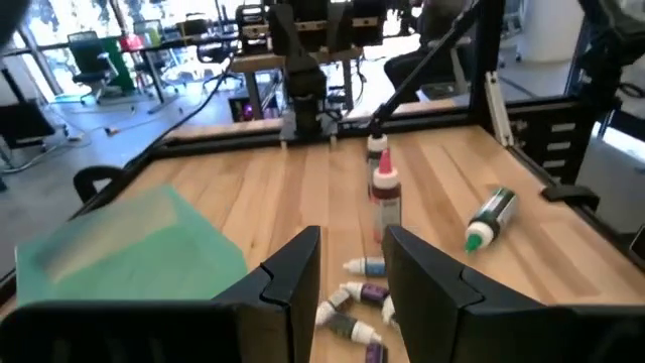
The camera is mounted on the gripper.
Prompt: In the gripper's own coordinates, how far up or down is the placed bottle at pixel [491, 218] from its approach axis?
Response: 0.110 m down

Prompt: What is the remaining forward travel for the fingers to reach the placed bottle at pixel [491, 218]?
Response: Around 0.244 m

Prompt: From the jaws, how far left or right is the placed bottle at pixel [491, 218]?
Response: 0.182 m to the right

